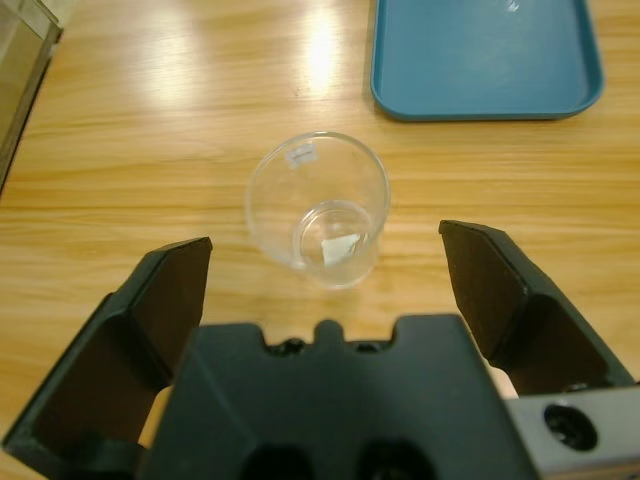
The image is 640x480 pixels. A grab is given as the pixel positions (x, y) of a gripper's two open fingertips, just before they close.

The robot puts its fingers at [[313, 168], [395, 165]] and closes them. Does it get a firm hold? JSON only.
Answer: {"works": false, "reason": "finger_hits_object"}

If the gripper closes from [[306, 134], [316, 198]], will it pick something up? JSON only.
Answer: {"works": true}

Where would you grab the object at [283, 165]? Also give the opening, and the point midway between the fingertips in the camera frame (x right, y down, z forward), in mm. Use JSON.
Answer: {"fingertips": [[308, 130], [320, 203]], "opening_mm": 53, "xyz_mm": [-8, -59, 185]}

